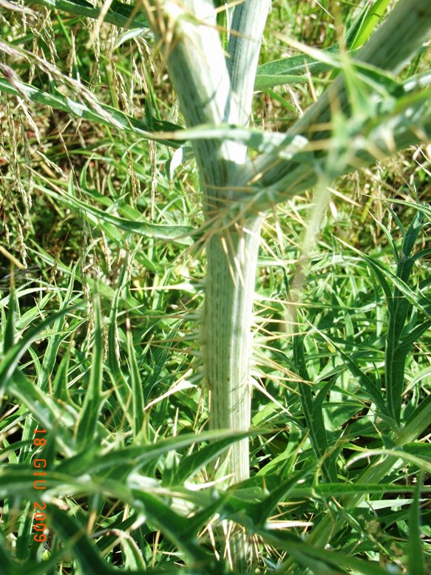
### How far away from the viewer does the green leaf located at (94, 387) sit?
37.3 cm

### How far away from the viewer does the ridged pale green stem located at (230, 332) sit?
43.6 cm

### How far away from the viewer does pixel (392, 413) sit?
51.0 cm

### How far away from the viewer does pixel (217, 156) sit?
39.1 cm

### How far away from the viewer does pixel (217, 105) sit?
38.6 cm

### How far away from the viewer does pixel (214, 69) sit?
38.1 cm

